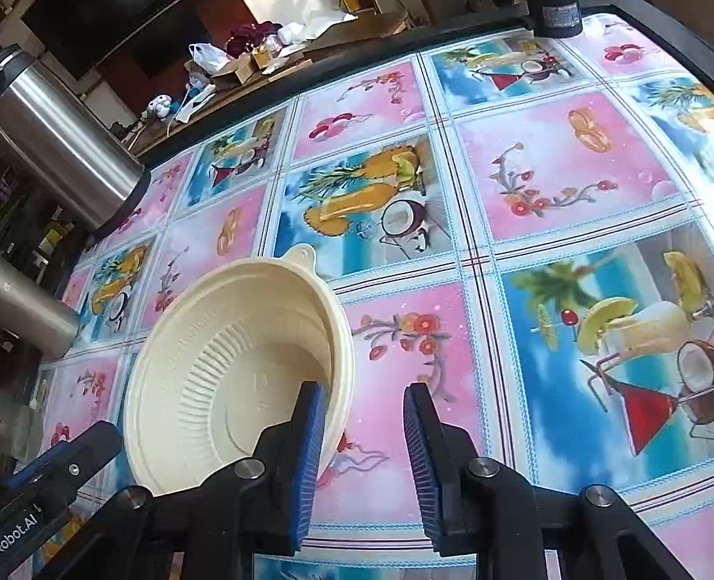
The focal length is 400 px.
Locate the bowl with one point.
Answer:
[220, 364]

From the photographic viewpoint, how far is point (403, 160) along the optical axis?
11.22 inches

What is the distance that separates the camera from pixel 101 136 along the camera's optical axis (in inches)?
16.06

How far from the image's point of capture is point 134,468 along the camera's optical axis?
0.553 ft

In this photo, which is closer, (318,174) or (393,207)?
(393,207)

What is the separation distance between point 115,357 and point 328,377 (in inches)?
9.18

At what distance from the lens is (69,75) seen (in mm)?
1809

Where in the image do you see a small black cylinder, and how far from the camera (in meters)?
(553, 5), 0.278 meters

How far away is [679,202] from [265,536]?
25.4 centimetres

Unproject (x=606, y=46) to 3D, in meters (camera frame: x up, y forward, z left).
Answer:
(0.237, 0.271, -0.241)

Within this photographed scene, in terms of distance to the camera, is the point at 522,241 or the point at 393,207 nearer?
the point at 522,241

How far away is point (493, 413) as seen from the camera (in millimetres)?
168

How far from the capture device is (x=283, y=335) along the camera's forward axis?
225mm

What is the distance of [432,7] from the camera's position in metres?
1.67

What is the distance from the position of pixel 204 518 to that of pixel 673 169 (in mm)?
285

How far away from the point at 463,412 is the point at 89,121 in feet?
1.73

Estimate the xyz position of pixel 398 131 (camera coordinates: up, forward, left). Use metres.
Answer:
(0.132, 0.308, -0.034)

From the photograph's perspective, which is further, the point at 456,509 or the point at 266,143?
the point at 266,143

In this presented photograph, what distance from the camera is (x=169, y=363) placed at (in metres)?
0.22
